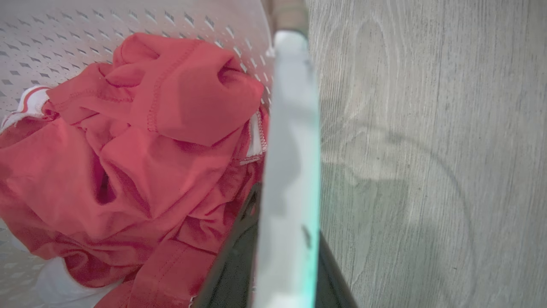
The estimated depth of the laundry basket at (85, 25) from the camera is 0.140 metres.
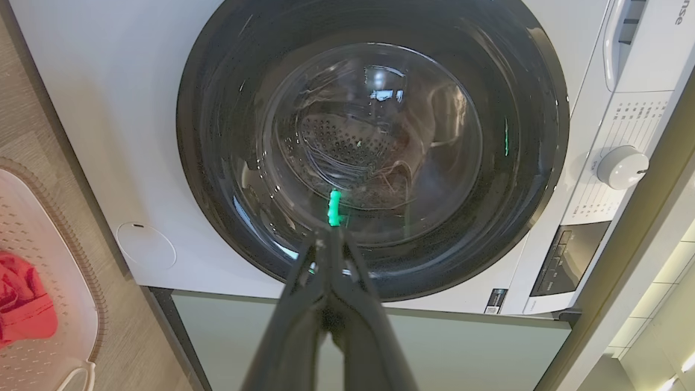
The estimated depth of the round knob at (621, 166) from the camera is 0.432 metres.
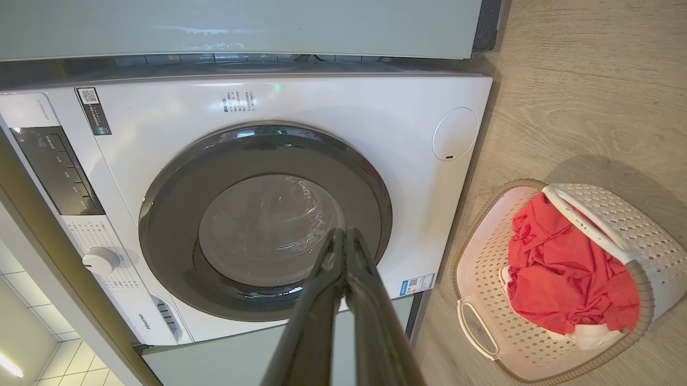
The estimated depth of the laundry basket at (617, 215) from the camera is 0.299 metres.
